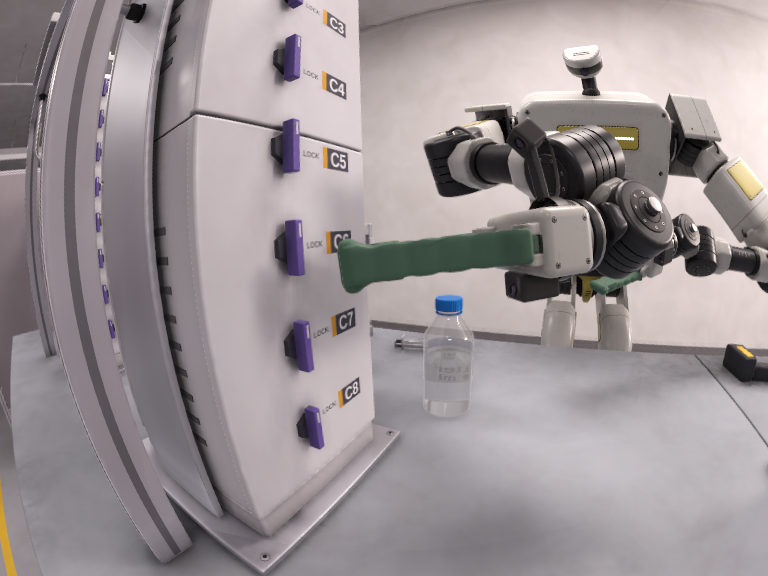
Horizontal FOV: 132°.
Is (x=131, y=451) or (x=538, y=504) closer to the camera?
(x=131, y=451)

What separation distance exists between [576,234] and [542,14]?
126.83 inches

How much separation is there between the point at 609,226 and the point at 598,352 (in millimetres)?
530

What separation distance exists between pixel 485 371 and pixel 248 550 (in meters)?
0.498

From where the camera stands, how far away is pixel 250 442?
220 millimetres

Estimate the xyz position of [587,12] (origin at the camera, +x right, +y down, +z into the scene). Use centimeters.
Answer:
(175.5, -237.7, 179.9)

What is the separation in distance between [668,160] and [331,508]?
96.9 cm

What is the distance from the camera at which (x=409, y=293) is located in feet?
10.279

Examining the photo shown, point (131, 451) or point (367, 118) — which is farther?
point (367, 118)

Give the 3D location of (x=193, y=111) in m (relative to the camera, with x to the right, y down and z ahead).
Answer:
(-0.120, -0.111, 0.167)

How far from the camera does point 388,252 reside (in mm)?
204

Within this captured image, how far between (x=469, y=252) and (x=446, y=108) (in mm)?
2926

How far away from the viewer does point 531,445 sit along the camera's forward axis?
0.364 metres

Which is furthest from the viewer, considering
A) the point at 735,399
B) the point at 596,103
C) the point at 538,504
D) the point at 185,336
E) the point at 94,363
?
the point at 596,103

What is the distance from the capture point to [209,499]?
242 millimetres

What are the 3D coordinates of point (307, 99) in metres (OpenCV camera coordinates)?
(-0.066, -0.163, 0.253)

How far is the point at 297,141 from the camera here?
0.745ft

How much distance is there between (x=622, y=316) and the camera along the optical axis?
82.6cm

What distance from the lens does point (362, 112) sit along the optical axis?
9.880 ft

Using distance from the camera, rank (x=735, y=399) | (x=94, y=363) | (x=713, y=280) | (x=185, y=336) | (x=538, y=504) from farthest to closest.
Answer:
(x=713, y=280) → (x=735, y=399) → (x=538, y=504) → (x=185, y=336) → (x=94, y=363)

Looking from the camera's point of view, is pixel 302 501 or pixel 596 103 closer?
pixel 302 501

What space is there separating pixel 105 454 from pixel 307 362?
179 millimetres

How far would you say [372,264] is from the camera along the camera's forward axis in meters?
0.206
